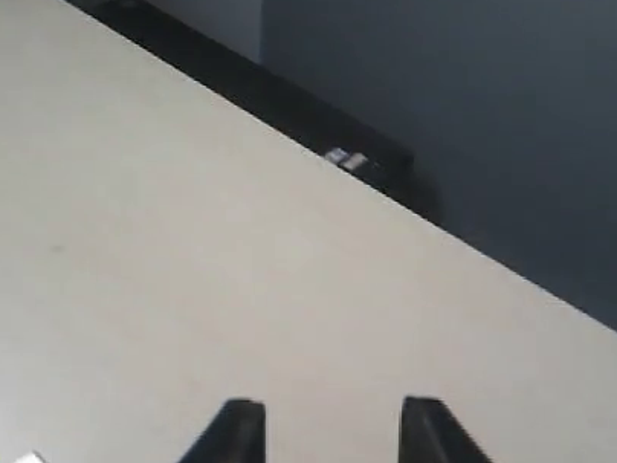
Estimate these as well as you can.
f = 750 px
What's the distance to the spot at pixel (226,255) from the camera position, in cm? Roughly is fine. ~48 cm
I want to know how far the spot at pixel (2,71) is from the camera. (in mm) ~622 mm
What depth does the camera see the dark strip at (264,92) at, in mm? ~974 mm
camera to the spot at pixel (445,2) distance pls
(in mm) ~791 mm
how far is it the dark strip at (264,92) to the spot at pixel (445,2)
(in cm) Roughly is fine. ~28 cm
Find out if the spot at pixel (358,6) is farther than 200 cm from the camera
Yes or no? No
